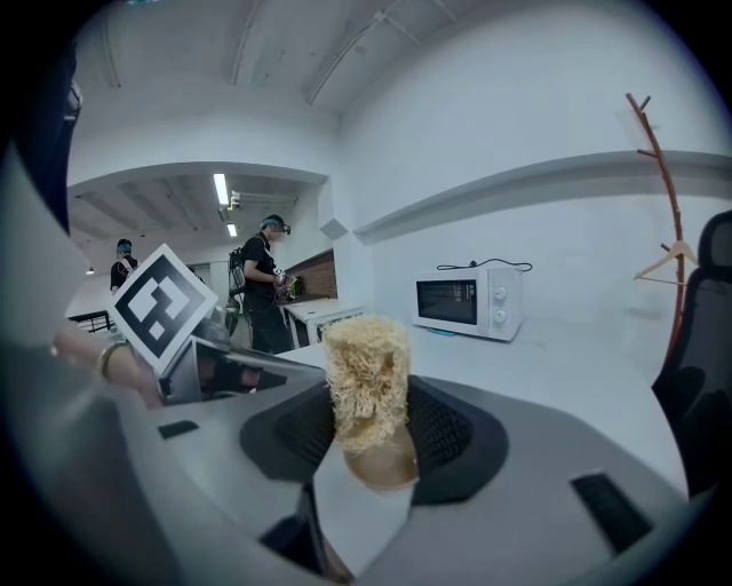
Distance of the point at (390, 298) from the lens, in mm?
1551 mm or so.
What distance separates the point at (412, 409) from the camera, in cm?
Its depth is about 9.4 cm.
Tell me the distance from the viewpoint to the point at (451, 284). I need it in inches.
The point at (451, 284) sits about 23.9 in away.
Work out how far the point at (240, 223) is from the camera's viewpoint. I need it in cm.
That's 406.7 cm.
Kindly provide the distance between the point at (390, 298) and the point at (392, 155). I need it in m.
~1.198 m
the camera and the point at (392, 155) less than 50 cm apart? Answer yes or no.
no
